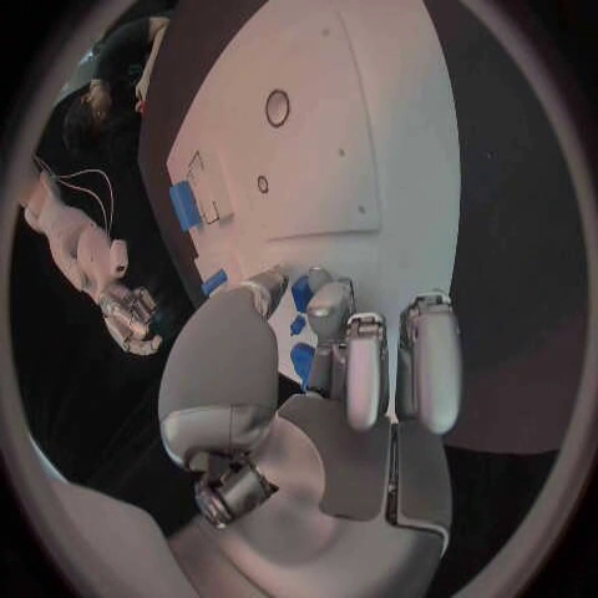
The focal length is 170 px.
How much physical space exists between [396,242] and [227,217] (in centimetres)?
18.1

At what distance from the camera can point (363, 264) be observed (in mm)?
119

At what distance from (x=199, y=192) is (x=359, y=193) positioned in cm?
19.0

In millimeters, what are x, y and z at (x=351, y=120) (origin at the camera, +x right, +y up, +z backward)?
(29, 82, -73)

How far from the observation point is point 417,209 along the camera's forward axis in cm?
8.1

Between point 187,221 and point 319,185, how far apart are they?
0.205m

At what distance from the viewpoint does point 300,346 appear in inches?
8.89

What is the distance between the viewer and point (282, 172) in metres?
0.113

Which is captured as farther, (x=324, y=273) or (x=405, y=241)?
(x=324, y=273)

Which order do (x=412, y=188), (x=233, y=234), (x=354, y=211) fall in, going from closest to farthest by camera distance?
1. (x=412, y=188)
2. (x=354, y=211)
3. (x=233, y=234)

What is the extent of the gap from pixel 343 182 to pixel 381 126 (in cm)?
3.7

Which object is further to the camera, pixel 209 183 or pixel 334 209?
pixel 209 183

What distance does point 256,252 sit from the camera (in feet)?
0.603

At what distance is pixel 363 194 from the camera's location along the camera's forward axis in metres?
0.092

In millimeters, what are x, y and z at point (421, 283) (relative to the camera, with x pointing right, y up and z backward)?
(84, 9, -100)

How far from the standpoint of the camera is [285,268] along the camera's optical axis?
166 millimetres

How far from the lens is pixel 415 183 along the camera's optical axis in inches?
2.95

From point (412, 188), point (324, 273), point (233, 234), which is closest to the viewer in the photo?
point (412, 188)

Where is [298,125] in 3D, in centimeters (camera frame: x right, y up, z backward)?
(-0.2, 9.3, -8.9)

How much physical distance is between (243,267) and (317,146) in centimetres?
15.5

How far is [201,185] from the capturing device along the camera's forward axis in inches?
6.41

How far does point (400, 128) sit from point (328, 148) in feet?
0.146

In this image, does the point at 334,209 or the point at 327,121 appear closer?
the point at 327,121
